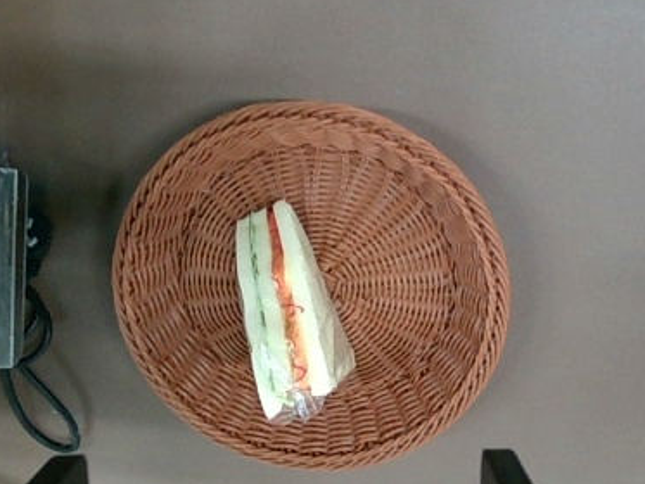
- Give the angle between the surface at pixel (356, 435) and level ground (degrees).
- Approx. 52 deg
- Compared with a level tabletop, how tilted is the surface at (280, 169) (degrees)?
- Approx. 2 deg
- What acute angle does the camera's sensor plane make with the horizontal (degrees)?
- Approx. 20 deg
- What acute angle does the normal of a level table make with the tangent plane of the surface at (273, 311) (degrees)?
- Approx. 51 deg
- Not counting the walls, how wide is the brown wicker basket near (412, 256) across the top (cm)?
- Approx. 28 centimeters
